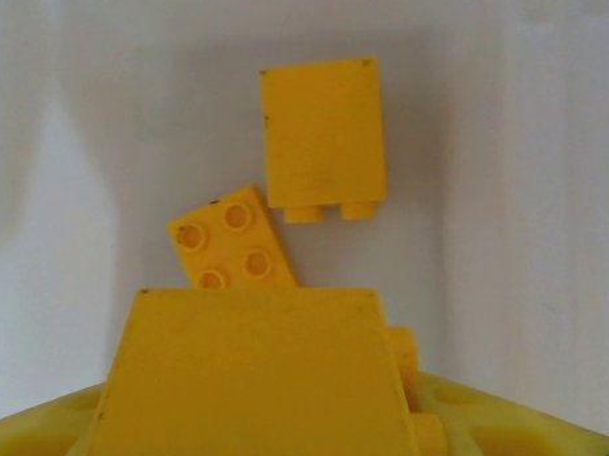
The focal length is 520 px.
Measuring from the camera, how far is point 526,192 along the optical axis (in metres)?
0.093

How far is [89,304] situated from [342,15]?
0.114 m

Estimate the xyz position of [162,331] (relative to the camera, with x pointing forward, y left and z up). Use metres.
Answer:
(0.075, 0.021, -0.015)

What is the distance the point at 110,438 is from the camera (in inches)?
2.34

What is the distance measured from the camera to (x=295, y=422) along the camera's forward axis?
0.064 meters

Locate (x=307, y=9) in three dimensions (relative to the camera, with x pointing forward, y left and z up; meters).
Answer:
(0.151, -0.001, 0.064)

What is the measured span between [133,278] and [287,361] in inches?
4.78

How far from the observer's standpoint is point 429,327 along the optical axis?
0.553 feet

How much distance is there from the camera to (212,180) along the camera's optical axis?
0.572 ft

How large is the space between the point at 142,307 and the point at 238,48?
11.8cm

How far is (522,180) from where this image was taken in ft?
0.305

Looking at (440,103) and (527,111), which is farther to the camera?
(440,103)

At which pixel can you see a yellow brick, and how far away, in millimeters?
[258, 398], 66 millimeters

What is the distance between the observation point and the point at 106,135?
15.9cm

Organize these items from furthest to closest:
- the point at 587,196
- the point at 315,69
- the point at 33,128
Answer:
the point at 315,69 > the point at 33,128 > the point at 587,196

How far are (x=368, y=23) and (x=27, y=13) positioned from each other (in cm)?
9.8

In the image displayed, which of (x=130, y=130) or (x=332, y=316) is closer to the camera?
(x=332, y=316)

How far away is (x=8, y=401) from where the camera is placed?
0.108 m
